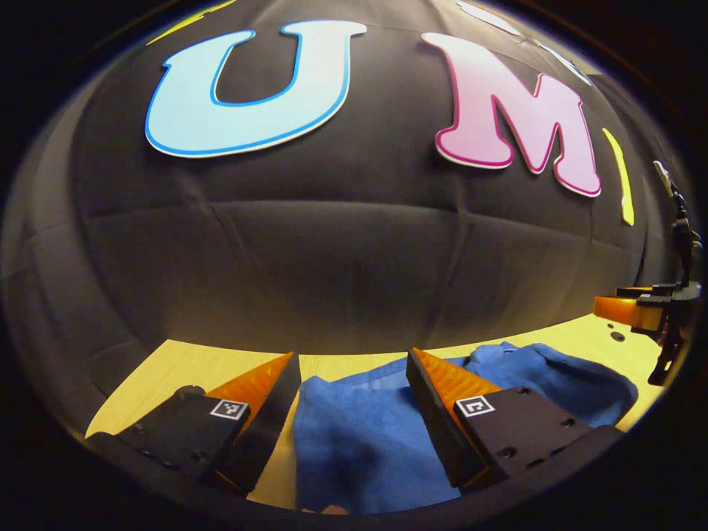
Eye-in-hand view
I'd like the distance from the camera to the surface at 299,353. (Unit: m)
0.350
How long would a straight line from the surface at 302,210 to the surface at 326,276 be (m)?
0.098
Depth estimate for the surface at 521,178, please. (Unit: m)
0.260
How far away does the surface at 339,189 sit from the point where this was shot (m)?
0.256
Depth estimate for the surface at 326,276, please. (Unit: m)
0.295
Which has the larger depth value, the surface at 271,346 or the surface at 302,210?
surface at 271,346
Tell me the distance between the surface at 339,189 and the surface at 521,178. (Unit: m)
0.267
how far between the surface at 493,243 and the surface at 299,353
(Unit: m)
0.355
